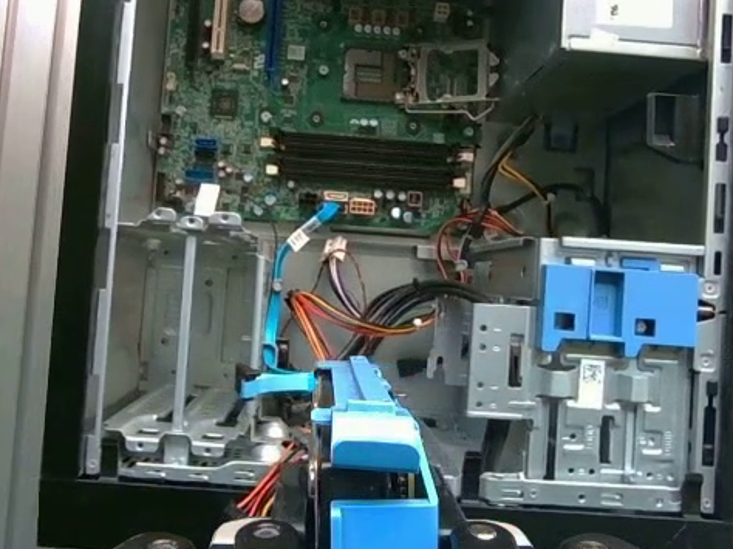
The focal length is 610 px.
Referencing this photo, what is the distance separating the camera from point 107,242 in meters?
0.306

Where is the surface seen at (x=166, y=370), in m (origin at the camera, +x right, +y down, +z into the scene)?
(-0.156, 0.074, 0.467)

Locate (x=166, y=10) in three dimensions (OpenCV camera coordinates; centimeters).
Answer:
(-15.3, -20.2, 44.8)

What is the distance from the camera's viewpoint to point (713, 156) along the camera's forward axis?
33.4 centimetres

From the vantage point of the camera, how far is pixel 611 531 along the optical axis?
12.74 inches

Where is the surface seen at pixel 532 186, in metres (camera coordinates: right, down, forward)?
(0.114, -0.061, 0.429)

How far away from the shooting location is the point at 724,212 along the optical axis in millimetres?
334

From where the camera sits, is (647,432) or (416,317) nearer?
(647,432)

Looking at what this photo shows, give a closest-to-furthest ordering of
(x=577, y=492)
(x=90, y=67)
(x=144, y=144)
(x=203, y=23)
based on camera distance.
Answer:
(x=90, y=67)
(x=577, y=492)
(x=144, y=144)
(x=203, y=23)

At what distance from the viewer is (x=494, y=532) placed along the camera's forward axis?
0.117 metres

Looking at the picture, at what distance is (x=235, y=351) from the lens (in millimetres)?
475

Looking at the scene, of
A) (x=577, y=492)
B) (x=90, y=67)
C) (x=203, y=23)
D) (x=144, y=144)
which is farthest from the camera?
(x=203, y=23)

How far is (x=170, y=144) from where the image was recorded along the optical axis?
45.2cm

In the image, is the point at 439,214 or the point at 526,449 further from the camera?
the point at 439,214

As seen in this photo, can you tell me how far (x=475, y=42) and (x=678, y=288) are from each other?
0.236 m

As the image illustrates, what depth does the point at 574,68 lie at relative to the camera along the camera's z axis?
366mm

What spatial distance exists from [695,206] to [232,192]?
1.000 ft

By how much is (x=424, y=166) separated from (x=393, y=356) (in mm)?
150

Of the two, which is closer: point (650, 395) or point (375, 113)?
point (650, 395)

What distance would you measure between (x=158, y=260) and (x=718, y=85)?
0.386 metres

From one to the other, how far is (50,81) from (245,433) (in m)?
0.331

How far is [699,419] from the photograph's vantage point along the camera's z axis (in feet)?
1.095

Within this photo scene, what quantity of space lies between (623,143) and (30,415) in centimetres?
50.2
